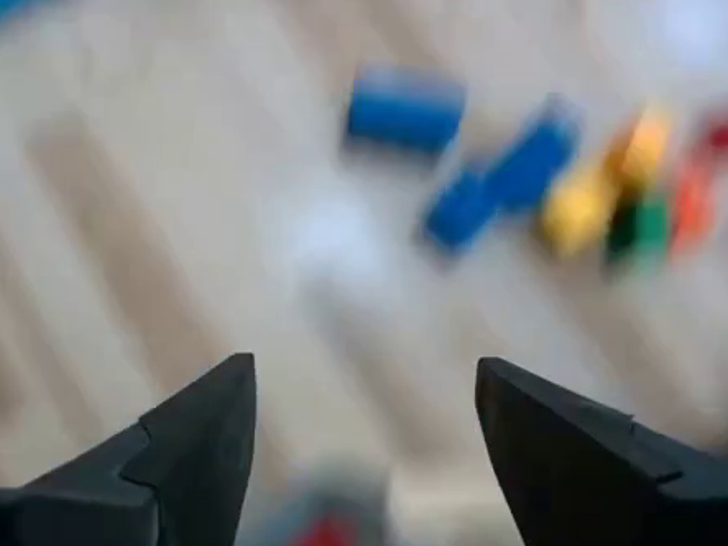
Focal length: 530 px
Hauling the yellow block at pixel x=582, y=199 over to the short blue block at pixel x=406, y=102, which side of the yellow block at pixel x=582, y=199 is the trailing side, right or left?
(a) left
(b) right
(b)
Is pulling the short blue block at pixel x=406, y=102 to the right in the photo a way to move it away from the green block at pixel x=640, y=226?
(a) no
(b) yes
(a)
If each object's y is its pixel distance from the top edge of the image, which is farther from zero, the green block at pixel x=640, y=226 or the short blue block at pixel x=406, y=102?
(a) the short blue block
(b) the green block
(b)
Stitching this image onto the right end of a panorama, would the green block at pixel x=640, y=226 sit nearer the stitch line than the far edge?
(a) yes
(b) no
(b)
